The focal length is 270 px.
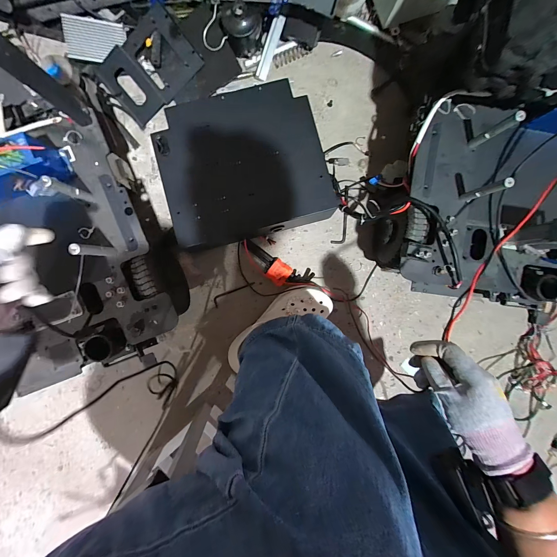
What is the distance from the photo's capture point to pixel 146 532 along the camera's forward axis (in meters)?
0.229

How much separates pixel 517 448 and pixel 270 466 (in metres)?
0.253

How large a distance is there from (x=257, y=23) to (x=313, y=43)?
129 mm

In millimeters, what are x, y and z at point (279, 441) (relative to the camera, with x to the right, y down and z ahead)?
(1, 133, 217)

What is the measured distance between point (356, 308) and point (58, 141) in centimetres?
67.8

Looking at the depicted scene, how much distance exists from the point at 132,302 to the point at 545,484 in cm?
58.9

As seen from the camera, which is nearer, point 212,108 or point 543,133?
point 543,133

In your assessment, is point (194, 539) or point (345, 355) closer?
point (194, 539)

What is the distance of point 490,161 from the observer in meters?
0.478

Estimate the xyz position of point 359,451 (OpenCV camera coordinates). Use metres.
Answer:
(0.065, 0.138, 0.214)

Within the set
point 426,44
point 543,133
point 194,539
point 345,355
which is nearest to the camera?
point 194,539

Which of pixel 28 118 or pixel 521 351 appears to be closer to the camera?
pixel 28 118

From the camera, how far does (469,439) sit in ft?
0.925

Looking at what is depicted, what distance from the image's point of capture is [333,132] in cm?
63.3

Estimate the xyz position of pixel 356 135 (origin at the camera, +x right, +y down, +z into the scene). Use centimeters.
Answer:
(18.4, -33.7, 62.9)

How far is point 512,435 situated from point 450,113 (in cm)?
49.7

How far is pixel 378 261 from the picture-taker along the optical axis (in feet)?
1.990

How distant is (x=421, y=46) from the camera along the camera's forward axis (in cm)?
53.8

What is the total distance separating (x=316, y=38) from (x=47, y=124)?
0.557 meters

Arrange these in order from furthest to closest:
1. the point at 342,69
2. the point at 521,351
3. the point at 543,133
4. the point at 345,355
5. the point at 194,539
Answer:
the point at 521,351 > the point at 342,69 > the point at 543,133 > the point at 345,355 > the point at 194,539

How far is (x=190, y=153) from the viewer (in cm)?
53.6

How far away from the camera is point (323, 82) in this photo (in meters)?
0.624

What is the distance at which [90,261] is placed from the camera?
462mm
